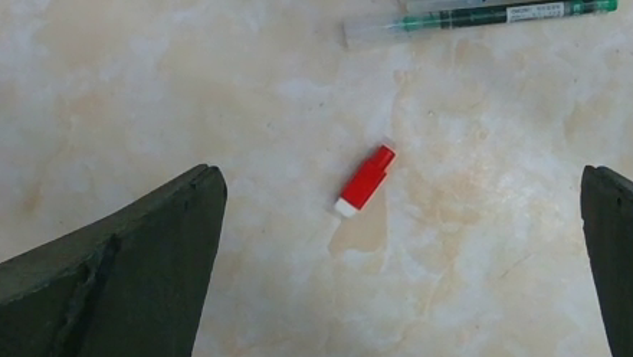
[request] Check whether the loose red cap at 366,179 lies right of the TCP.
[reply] No
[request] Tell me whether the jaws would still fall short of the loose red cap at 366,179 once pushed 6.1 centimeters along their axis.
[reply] Yes
